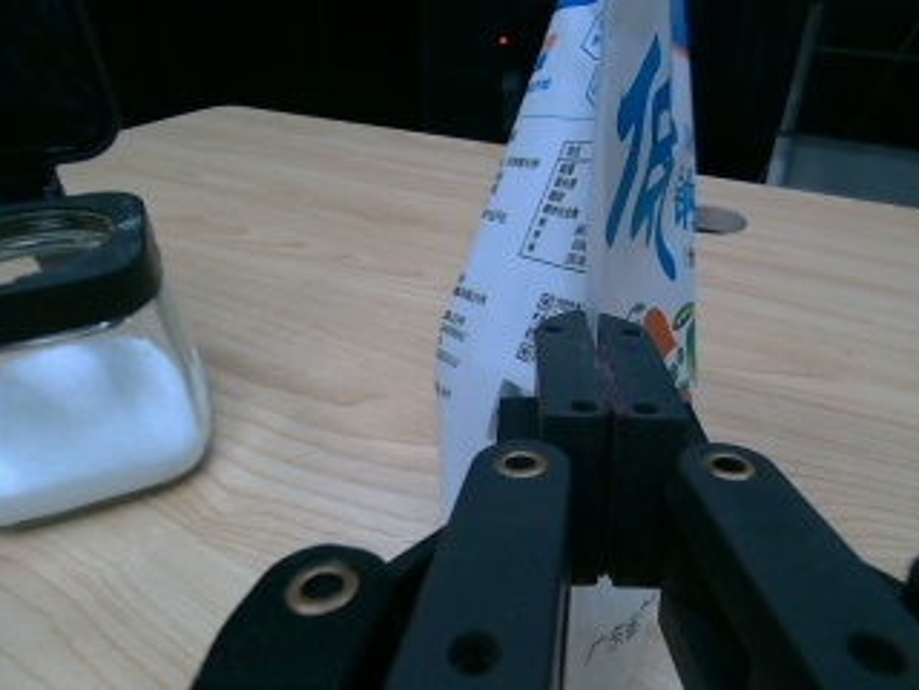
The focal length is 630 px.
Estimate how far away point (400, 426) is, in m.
0.241
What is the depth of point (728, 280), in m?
0.344
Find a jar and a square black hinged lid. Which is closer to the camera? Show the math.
Jar: pixel (70, 409), depth ≈ 18.6 cm
Square black hinged lid: pixel (24, 113), depth ≈ 20.8 cm
Compare the depths: 18.6 < 20.8
Closer: jar
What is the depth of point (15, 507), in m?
0.190
